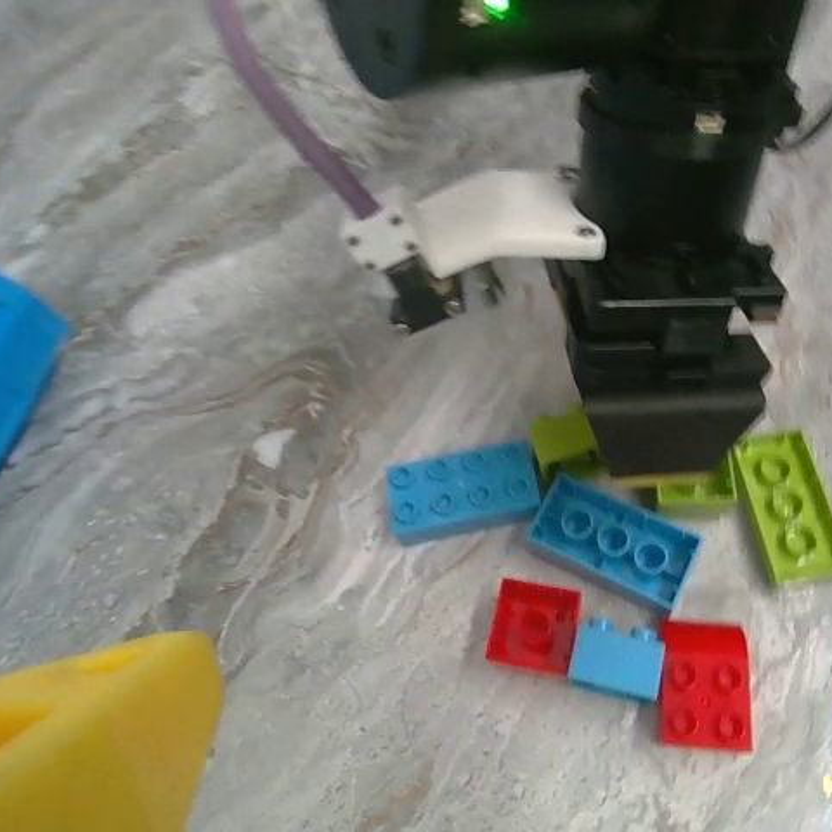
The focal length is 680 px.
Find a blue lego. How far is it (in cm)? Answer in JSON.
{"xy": [628, 550], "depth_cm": 27.7}
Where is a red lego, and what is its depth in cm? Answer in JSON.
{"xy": [706, 676], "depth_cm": 24.8}
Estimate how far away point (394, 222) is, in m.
0.21
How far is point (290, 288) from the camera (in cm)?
37.6
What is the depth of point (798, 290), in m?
0.34
